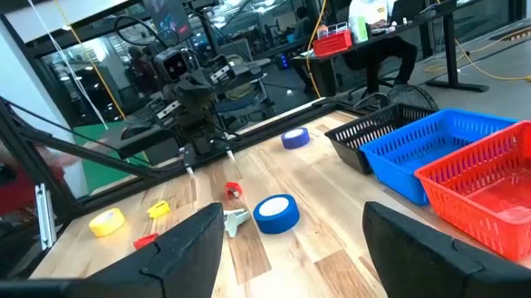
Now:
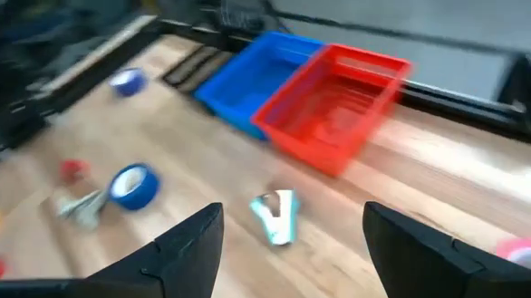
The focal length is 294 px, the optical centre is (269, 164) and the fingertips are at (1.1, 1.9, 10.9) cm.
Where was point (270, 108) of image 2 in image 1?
[439, 167]
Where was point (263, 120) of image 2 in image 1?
[427, 176]
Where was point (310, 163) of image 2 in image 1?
[477, 238]
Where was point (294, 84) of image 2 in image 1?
[473, 152]
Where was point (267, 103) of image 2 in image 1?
[436, 162]
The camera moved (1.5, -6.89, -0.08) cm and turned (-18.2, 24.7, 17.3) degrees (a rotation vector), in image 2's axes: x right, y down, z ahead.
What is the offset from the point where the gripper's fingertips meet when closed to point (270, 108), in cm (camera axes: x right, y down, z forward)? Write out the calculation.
Match in image 1: (439, 167)
Lens distortion: small
Without the rotation = (439, 167) rotated by (18.2, -24.7, -17.3) degrees = (283, 47)
Shift in y = 47 − 108 = -61 px
Pixels from centre = 47 − 164 = -117 px
Depth = (focal length × move down − pixels from centre × move ahead) / shift = (294 × (-6.89) − (-117) × (-0.08)) / (-61) = (-2025.66 − 9.36) / (-61) = -2035.02 / (-61) = 33.4 cm
Right of the camera = (x − centre x) × depth / focal length = (270 − 269) × 33.4 / 294 = 0.1 cm
Down from the camera = (y − centre y) × depth / focal length = (108 − 164) × 33.4 / 294 = -6.4 cm
From the fingertips = (right, down, depth) − fingertips = (0.1, -6.4, 33.4) − (1.1, 1.9, 10.9) = (-1.0, -8.3, 22.5) cm
Between the fingers? no
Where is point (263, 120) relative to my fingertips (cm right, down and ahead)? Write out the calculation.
Match in image 1: (427, 176)
Lens distortion: small
Without the rotation = (427, 176) rotated by (18.2, -24.7, -17.3) degrees = (275, 58)
Shift in y = 58 − 120 = -62 px
Pixels from centre = 58 − 164 = -106 px
Depth = (focal length × move down − pixels from centre × move ahead) / shift = (294 × (-6.89) − (-106) × (-0.08)) / (-62) = (-2025.66 − 8.48) / (-62) = -2034.14 / (-62) = 32.8 cm
Right of the camera = (x − centre x) × depth / focal length = (263 − 269) × 32.8 / 294 = -0.7 cm
Down from the camera = (y − centre y) × depth / focal length = (120 − 164) × 32.8 / 294 = -4.9 cm
From the fingertips = (right, down, depth) − fingertips = (-0.7, -4.9, 32.8) − (1.1, 1.9, 10.9) = (-1.8, -6.8, 21.9) cm
Between the fingers? no
